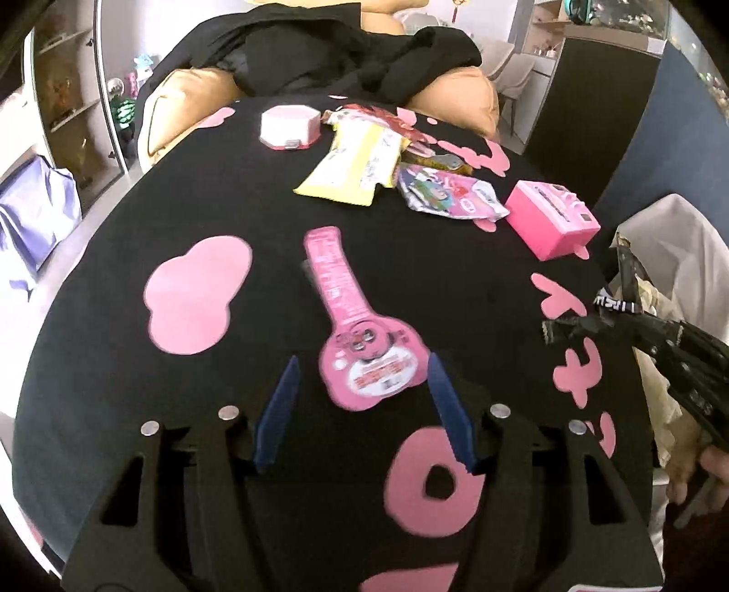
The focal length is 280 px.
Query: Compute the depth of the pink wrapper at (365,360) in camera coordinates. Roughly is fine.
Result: Maybe 5 in.
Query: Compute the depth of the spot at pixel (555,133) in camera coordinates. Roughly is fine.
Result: Maybe 22 in.
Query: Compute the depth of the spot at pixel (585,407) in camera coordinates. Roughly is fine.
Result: Maybe 6 in.
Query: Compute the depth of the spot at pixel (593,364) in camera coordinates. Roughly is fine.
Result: Maybe 7 in.
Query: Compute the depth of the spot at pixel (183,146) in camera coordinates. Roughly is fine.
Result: Maybe 10 in.
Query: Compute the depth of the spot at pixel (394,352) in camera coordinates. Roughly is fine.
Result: Maybe 5 in.
